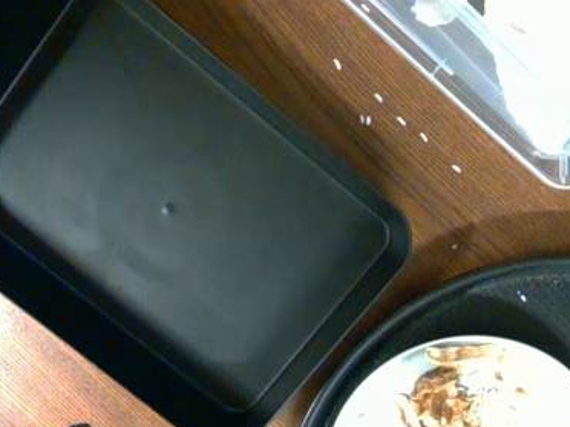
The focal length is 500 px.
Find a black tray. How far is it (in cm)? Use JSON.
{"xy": [97, 167], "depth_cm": 32.3}
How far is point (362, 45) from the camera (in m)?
0.31
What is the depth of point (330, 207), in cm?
32.4
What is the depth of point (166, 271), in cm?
33.1
